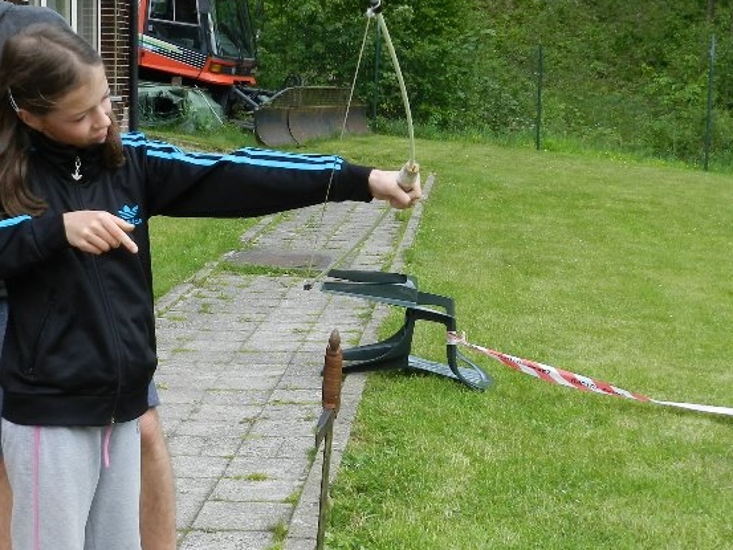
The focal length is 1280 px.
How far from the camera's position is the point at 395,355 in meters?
7.09

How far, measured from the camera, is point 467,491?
5.30 metres

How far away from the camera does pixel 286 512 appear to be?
4.96m

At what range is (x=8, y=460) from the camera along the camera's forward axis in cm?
274

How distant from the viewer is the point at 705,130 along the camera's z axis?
968 inches

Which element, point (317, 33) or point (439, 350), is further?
point (317, 33)

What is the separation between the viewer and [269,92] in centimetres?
2553

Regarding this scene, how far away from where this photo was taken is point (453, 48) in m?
26.2

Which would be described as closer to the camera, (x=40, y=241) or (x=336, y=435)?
(x=40, y=241)

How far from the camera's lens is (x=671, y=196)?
59.6 feet

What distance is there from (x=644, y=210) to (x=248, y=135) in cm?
841

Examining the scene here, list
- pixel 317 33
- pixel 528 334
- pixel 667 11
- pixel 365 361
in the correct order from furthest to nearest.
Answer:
pixel 667 11
pixel 317 33
pixel 528 334
pixel 365 361

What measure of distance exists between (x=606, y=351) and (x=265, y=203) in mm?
5693

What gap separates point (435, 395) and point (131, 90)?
1254 centimetres

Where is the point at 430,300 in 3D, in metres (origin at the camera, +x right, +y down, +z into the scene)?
(0.35, 0.14, 7.18)

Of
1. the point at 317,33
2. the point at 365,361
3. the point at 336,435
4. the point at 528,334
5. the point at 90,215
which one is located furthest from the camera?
the point at 317,33

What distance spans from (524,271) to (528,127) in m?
15.3

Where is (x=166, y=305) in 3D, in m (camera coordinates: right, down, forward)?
(-1.43, 0.22, 9.11)

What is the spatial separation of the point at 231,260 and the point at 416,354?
381 centimetres

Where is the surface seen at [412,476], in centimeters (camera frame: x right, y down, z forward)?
(19, 85, 542)

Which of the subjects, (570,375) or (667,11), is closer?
(570,375)

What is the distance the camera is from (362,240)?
12.5 meters

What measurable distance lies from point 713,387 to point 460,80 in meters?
19.2
